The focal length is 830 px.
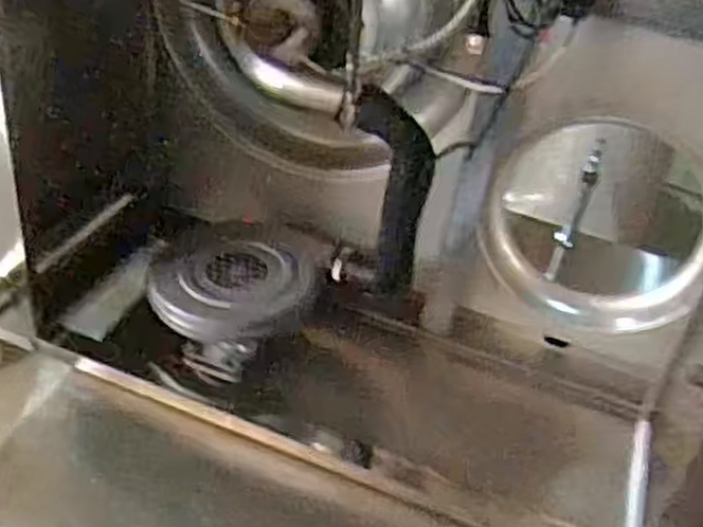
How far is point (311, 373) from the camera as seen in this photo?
1.169 metres

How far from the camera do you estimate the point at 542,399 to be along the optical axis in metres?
1.174

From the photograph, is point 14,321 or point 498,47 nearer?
point 498,47

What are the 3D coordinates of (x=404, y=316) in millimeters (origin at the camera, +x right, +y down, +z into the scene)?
(77, 77, 1185)

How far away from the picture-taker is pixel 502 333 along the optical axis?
1191mm

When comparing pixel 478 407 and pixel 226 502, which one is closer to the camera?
pixel 226 502

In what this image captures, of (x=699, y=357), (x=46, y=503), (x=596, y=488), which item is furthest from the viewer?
(x=596, y=488)

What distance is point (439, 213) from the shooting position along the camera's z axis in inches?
43.42

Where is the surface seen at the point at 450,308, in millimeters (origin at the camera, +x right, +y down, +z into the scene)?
(141, 64, 1178)

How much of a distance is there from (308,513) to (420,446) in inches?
13.41

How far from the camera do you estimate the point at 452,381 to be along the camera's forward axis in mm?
1205

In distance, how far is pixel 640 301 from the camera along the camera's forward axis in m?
1.102

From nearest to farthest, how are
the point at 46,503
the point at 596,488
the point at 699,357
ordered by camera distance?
1. the point at 46,503
2. the point at 699,357
3. the point at 596,488

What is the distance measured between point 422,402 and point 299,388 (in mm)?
186

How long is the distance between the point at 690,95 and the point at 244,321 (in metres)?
0.616

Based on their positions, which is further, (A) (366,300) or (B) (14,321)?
(A) (366,300)

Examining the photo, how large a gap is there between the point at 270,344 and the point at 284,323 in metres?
0.034

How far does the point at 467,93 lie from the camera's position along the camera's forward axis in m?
0.984

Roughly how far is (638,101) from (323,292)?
18.77 inches

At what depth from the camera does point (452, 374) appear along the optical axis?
3.944ft

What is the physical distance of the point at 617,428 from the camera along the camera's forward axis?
3.660 ft

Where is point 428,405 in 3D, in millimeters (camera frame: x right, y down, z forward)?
(112, 208, 1210)

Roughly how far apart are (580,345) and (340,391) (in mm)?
347
